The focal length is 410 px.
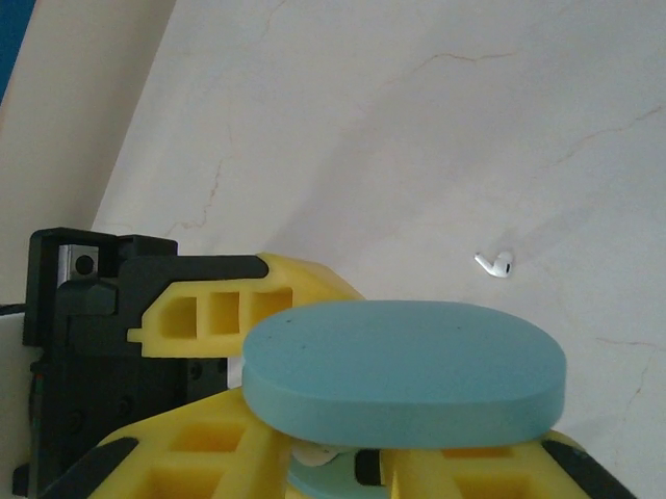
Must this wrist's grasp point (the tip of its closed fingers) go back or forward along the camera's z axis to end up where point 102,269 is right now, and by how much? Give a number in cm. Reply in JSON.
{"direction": "forward", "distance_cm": 3.5}

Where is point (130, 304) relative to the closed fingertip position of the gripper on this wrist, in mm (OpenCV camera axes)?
(-53, -20, 11)

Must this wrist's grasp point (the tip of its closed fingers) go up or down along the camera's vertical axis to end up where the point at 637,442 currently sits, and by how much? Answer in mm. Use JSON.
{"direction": "down", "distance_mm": 107}

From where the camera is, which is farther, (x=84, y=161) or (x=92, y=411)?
(x=84, y=161)

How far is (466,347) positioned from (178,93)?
0.577m

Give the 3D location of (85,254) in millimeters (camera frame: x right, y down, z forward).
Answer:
(-75, 1, 125)

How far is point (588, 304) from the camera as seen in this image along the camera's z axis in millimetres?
318

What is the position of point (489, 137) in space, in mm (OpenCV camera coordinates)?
(142, -100, 365)

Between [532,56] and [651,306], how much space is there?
22.8 cm

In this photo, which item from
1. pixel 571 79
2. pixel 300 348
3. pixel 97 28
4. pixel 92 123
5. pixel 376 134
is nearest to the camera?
pixel 300 348

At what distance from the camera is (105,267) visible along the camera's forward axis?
130 mm

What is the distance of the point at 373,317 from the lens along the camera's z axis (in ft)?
0.281

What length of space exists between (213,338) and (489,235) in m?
0.306

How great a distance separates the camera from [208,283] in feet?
0.341

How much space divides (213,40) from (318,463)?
566 millimetres

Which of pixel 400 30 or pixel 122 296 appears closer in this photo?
pixel 122 296

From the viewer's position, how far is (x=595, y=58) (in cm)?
33.4

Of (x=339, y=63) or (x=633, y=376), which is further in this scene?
(x=339, y=63)

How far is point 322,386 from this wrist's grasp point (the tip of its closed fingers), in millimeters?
31

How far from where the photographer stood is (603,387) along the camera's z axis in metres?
0.308

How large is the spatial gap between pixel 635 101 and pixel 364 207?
23.8 cm

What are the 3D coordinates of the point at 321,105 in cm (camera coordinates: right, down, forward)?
(-1.1, -15.8, 44.8)

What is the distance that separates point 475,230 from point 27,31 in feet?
1.888

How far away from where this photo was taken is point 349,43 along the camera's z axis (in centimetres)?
44.0

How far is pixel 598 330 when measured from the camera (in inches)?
12.33

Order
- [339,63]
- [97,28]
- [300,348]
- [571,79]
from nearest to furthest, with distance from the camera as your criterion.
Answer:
[300,348], [571,79], [339,63], [97,28]

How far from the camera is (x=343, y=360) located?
0.235 feet
